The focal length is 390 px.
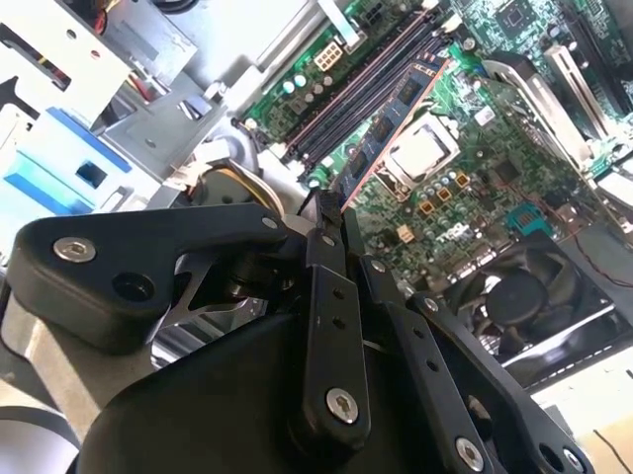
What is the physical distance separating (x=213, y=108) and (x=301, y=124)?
67mm

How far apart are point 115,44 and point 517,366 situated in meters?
0.330

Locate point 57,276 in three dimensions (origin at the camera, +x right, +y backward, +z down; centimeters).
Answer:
(-4.2, -6.3, 0.6)

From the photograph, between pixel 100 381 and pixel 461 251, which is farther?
pixel 461 251

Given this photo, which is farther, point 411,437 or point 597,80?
point 597,80

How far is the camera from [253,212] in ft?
0.370

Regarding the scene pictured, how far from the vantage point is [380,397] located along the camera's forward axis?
0.253 ft

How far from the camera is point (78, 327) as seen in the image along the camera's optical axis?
0.212 ft

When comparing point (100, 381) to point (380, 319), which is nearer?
point (100, 381)

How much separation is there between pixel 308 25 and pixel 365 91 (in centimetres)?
6.4

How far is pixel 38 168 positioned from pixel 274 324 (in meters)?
0.156

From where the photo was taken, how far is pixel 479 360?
3.87 inches

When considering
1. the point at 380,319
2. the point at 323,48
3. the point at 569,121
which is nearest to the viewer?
the point at 380,319

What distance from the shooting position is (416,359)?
0.265 ft

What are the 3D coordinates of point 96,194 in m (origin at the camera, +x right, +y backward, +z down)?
(-0.098, -0.174, -0.019)

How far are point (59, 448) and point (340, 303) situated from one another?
16.96 inches

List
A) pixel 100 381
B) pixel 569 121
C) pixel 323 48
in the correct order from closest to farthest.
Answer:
pixel 100 381, pixel 569 121, pixel 323 48

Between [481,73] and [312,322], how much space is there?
27.0 cm

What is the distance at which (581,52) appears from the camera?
0.278 meters

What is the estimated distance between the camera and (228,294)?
0.346 ft

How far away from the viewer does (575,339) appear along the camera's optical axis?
0.785ft

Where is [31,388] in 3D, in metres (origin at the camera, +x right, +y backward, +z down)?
(-0.054, -0.073, 0.029)

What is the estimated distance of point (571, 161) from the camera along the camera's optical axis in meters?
0.251
